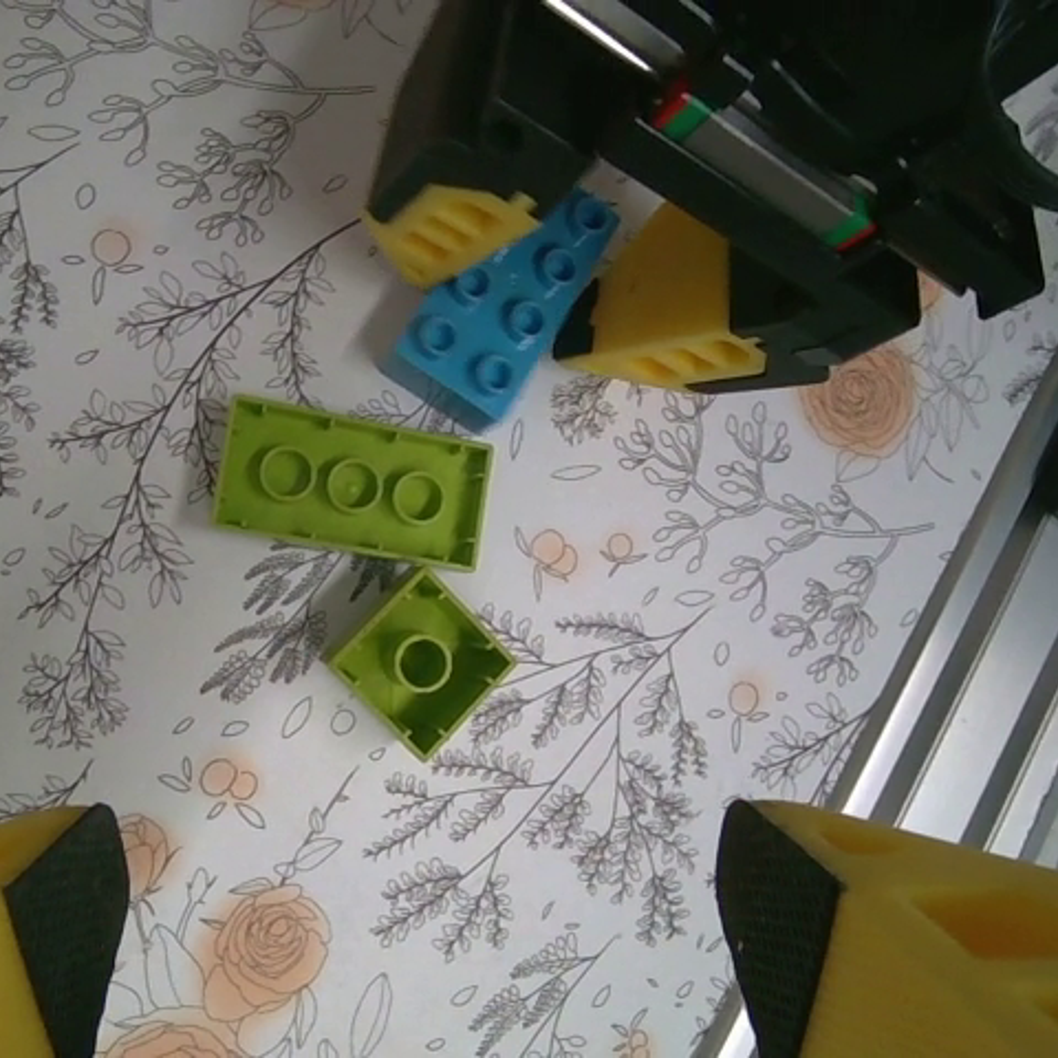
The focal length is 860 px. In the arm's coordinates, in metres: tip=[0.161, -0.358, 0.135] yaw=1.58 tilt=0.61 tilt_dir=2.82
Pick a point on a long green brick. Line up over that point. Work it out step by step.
Long green brick: at (355, 481)
Spot straight below the gripper: (311, 729)
Gap right in the image: about 0.011 m
Gap up in the image: about 0.060 m
Image right, in the arm's axes = (cos(yaw), sin(yaw)) = (cos(1.58), sin(1.58)) = (-0.009, 1.000)
Image up, in the arm's axes = (-sin(yaw), cos(yaw)) = (-1.000, -0.009)
Move = gap right * image right + gap up * image up = 0.011 * (-0.009, 1.000) + 0.060 * (-1.000, -0.009) = (-0.060, 0.010) m
New position = tip + move = (0.161, -0.358) + (-0.060, 0.010) = (0.101, -0.348) m
Length of the move = sqrt((-0.060)^2 + 0.010^2) = 0.061 m
Lined up before the move (within 0.02 m)? 0.061 >= 0.02, so no
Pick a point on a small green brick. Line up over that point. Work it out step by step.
Small green brick: at (419, 655)
Spot straight below the gripper: (311, 729)
Gap right in the image: about 0.024 m
Gap up in the image: about 0.018 m
Image right, in the arm's axes = (cos(yaw), sin(yaw)) = (cos(1.58), sin(1.58)) = (-0.009, 1.000)
Image up, in the arm's axes = (-sin(yaw), cos(yaw)) = (-1.000, -0.009)
Move = gap right * image right + gap up * image up = 0.024 * (-0.009, 1.000) + 0.018 * (-1.000, -0.009) = (-0.018, 0.024) m
New position = tip + move = (0.161, -0.358) + (-0.018, 0.024) = (0.143, -0.334) m
Length of the move = sqrt((-0.018)^2 + 0.024^2) = 0.030 m
Lined up before the move (within 0.02 m)? 0.030 >= 0.02, so no
